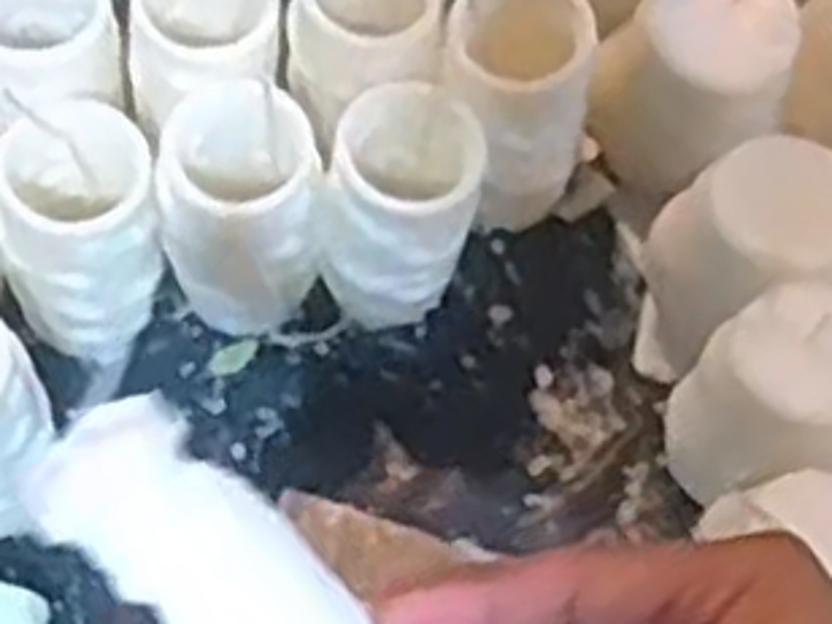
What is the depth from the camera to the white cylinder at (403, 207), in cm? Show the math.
Opposite edges: (428, 82), (370, 330)
Real size across the view ≈ 10.5 cm
Size in the image = sqrt((428 - 370)^2 + (330 - 82)^2) = 255 px
Focal length ≈ 1730 px
Depth = focal length * real size / size in the image = 1730 * 10.5 / 255 = 71.2 cm
